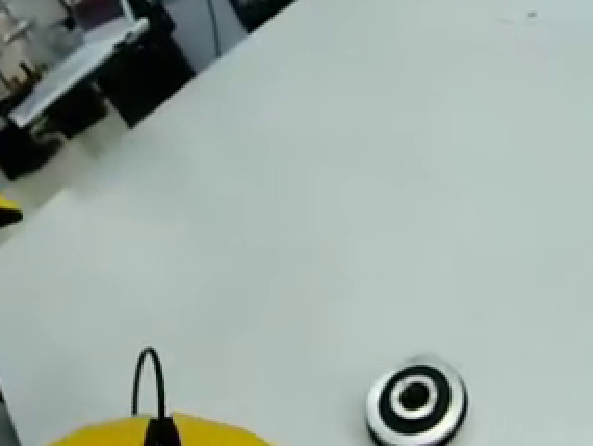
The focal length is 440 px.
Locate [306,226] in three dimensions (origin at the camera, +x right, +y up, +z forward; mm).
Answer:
(7, -2, 299)

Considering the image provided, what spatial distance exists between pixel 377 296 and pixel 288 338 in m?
0.053

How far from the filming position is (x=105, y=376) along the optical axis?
0.254 metres

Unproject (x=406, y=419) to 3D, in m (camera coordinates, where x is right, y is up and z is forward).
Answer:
(0.048, -0.075, 0.158)

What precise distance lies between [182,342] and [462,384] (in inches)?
6.60

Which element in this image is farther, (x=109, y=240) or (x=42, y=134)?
(x=42, y=134)

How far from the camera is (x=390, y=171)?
30.6 cm

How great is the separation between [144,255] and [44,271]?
131 millimetres

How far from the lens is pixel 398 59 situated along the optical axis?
1.401 ft

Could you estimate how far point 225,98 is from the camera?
1.731ft

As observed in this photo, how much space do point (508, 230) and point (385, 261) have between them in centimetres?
7.5

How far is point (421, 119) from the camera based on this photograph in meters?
0.338

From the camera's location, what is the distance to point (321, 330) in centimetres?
23.1

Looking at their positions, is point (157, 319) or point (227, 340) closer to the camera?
point (227, 340)

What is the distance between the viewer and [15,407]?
252mm

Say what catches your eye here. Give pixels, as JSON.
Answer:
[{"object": "ring", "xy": [148, 382]}]

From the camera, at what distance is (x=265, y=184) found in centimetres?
35.5

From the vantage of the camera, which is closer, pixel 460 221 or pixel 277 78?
pixel 460 221
